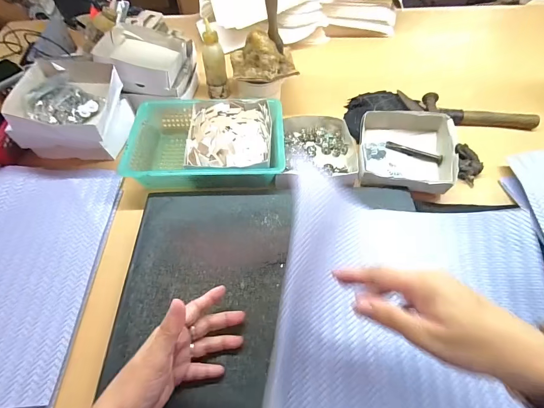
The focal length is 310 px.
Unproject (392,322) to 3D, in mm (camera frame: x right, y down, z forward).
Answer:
(94, 93, 241)

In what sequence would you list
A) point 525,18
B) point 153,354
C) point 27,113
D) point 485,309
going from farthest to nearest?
point 525,18
point 27,113
point 153,354
point 485,309

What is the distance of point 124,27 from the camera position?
585 millimetres

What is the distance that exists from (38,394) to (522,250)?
58.6 centimetres

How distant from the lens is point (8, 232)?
43.2 cm

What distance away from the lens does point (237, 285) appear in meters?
0.393

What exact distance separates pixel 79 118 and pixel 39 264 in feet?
0.725

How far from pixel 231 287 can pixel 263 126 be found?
25.8 centimetres

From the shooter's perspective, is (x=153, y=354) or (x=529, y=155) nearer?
(x=153, y=354)

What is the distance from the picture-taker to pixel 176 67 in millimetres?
585

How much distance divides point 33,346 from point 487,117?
0.777 metres

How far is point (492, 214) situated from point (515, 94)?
23.23 inches

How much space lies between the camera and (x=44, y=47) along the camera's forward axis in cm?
65.2

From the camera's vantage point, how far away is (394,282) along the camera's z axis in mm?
254

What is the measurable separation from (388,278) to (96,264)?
379mm

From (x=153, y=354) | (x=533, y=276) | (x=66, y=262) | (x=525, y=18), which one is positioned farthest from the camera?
(x=525, y=18)

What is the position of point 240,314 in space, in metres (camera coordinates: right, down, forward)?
(-0.037, 0.128, 0.356)

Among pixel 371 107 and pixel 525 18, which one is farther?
pixel 525 18

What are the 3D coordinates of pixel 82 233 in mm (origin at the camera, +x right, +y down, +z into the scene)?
(-270, 43, 439)

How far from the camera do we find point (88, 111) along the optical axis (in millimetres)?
480

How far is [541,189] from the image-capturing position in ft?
1.534

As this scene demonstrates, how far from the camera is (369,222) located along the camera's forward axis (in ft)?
1.439

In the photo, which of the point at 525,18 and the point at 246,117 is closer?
the point at 246,117
